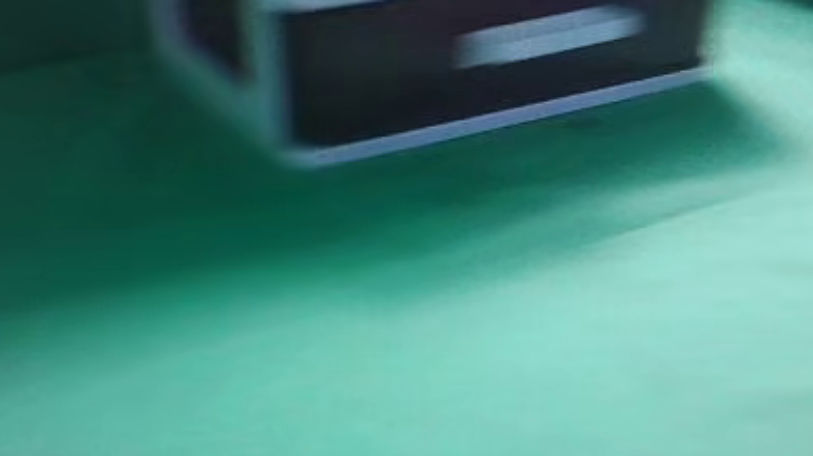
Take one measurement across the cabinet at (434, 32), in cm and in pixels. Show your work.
True size: about 38.5 cm
Edges: (152, 32), (704, 32)
Size in the image = 704 - 152 = 552 px
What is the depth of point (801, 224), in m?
0.536
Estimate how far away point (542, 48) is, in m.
0.634
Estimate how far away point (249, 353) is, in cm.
44.3
